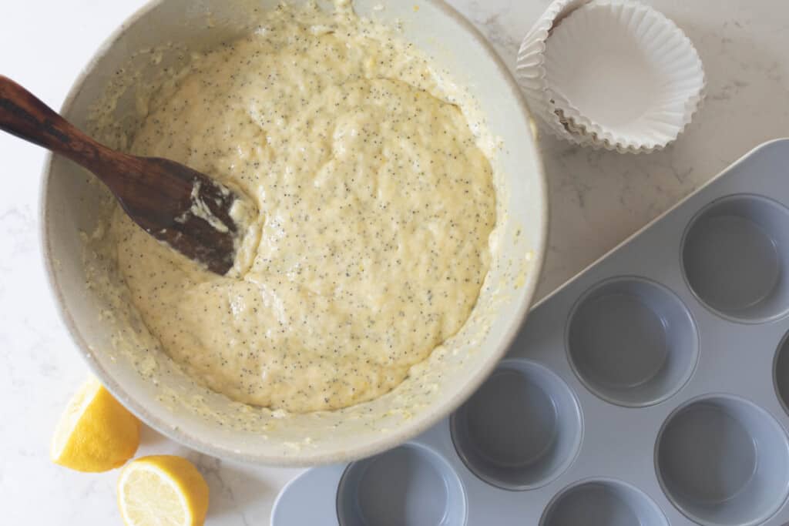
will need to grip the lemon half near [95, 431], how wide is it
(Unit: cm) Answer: approx. 4.3 cm
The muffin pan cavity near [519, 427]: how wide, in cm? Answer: approx. 7.1 cm
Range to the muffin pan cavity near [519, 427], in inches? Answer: approx. 24.0 in
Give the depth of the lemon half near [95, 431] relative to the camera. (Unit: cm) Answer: approx. 58.1 cm
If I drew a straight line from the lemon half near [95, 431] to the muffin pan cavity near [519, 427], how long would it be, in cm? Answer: approx. 23.0 cm
